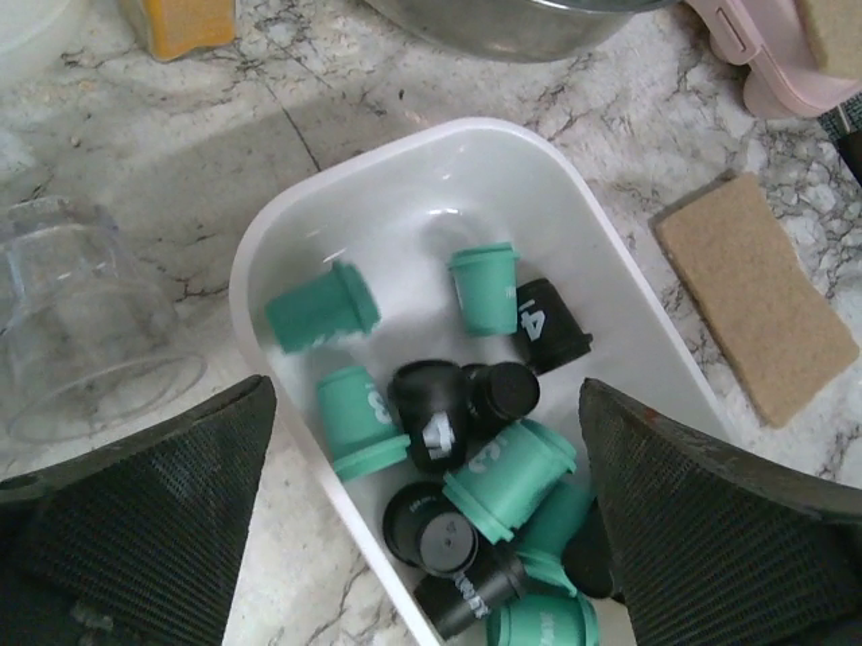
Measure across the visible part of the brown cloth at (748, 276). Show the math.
True size ~ 14.6 cm
Opposite edges: (702, 198), (816, 392)
Size in pixels = sqrt((816 - 702)**2 + (392 - 198)**2) = 225 px
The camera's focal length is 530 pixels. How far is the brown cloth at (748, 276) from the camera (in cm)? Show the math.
Depth = focal length * true size / size in pixels = 530 * 14.6 / 225 = 34.4 cm
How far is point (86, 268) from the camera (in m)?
0.18
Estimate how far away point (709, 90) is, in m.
0.38
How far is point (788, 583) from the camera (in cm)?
6.4
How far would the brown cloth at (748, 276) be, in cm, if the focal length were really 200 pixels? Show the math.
Depth = focal length * true size / size in pixels = 200 * 14.6 / 225 = 13.0 cm
